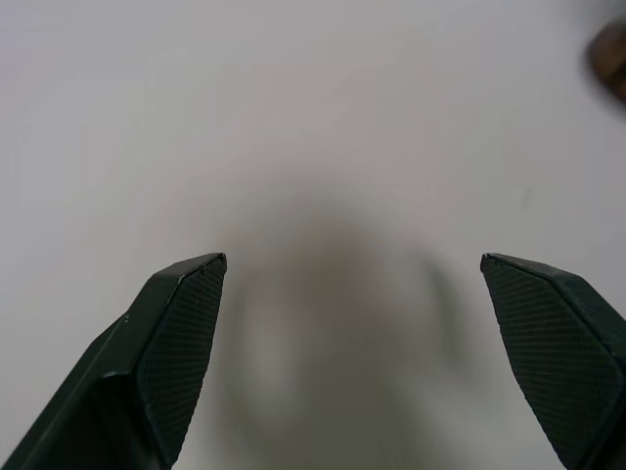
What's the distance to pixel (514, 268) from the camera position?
Roughly 8.7 cm from the viewpoint.

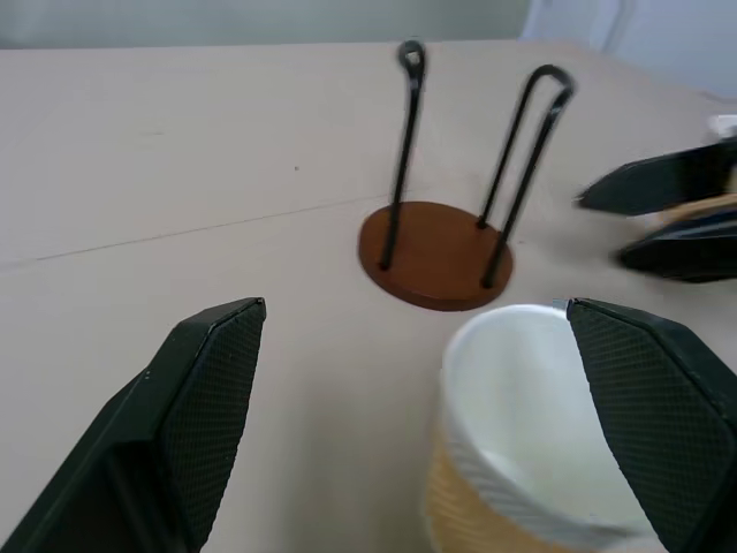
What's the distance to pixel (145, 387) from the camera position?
Roughly 6.5 cm from the viewpoint.

